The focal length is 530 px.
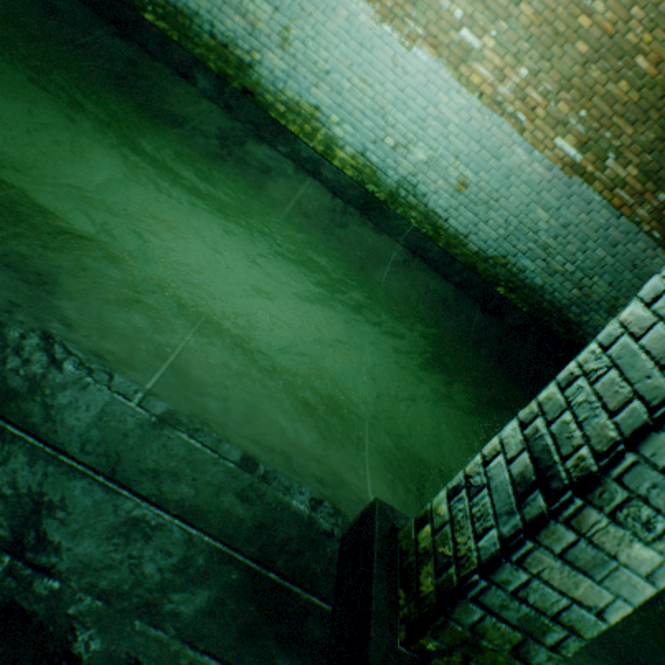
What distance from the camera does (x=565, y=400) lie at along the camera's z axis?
5.25 feet

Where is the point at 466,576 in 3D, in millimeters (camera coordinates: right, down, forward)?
(395, 688, 1596)

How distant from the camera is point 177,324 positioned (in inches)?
123

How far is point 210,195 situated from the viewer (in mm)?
4747

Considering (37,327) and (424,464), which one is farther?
(424,464)

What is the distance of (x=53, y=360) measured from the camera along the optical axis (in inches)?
78.6

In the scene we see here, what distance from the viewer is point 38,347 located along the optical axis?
6.55 ft

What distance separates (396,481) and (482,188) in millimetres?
3828

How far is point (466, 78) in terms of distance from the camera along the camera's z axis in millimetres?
5258

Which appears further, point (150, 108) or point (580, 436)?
point (150, 108)

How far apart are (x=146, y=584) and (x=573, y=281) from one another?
232 inches

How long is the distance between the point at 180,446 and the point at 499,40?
508 cm

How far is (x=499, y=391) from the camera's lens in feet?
18.2

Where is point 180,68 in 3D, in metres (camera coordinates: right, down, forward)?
(-1.61, -2.84, 5.52)

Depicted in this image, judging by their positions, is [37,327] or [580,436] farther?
[37,327]

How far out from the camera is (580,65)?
4964 mm

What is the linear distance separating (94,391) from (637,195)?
5911mm

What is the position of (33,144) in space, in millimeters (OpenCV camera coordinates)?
(-2071, -1343, 3816)

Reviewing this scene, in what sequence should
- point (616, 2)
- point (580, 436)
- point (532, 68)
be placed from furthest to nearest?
point (532, 68), point (616, 2), point (580, 436)

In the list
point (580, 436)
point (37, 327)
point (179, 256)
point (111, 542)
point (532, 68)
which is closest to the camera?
point (580, 436)

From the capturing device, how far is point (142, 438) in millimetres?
1991

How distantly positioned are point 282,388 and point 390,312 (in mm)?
2233

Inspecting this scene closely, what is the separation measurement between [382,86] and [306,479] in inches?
177
